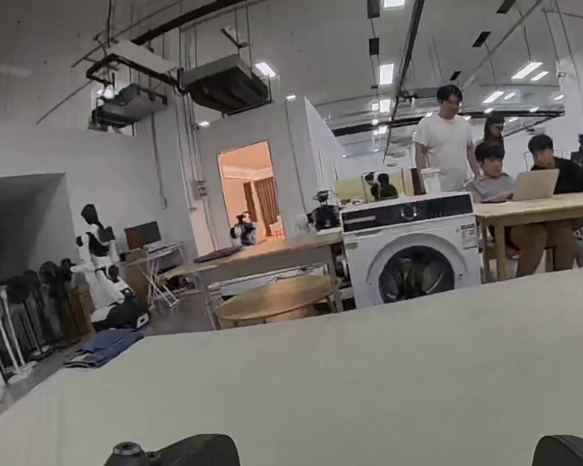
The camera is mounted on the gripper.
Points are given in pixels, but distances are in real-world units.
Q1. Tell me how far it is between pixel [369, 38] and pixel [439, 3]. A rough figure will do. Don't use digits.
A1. Two hundred fifteen centimetres.

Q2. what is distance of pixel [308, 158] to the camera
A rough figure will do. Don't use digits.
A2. Six hundred thirty-five centimetres.

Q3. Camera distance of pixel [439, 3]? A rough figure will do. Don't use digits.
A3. Five hundred seventy-eight centimetres.

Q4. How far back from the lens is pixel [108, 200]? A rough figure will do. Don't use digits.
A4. Five hundred sixteen centimetres.

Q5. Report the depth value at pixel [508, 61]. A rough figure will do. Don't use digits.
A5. Six hundred forty-three centimetres.

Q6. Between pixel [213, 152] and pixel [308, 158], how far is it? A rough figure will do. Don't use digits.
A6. One hundred ninety-six centimetres.

